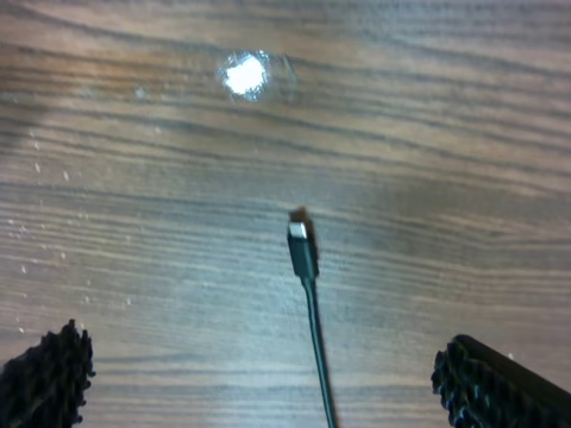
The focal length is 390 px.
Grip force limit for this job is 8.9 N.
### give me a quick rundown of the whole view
A black cable with a metal-tipped connector lies on a brown wood-grain surface, running out of the bottom of the frame. Two dark, bumpy gripper fingers show in the lower corners. There's a bright light reflection near the top.

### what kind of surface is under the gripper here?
It's a brown surface with a wood-grain look.

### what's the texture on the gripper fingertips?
Bumpy, with small raised nubs

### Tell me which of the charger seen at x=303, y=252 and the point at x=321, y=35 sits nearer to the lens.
The point at x=321, y=35.

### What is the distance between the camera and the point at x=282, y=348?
20.3 centimeters.

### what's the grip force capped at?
8.9 N

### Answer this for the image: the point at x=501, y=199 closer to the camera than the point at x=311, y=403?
Yep.

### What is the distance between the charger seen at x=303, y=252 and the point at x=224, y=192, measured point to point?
4.4 centimeters.

